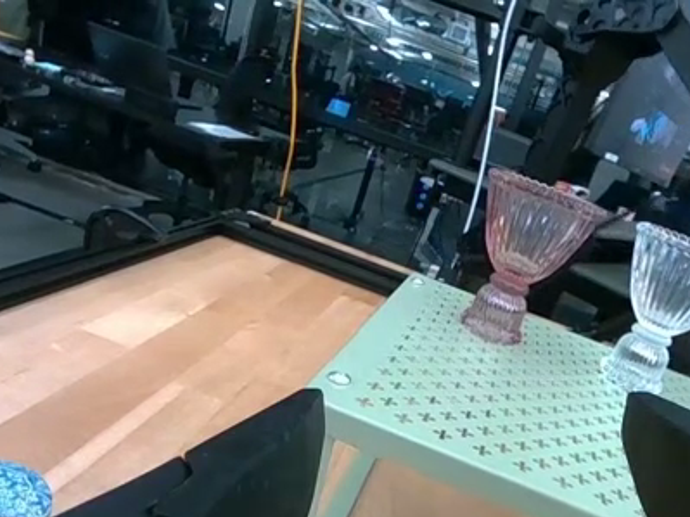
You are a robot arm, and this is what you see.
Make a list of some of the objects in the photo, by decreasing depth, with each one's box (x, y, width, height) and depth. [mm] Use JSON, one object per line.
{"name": "computer monitor", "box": [403, 85, 33, 27], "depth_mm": 2932}
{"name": "black office chair", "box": [137, 128, 131, 95], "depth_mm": 2199}
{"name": "computer monitor", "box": [88, 22, 85, 80], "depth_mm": 2068}

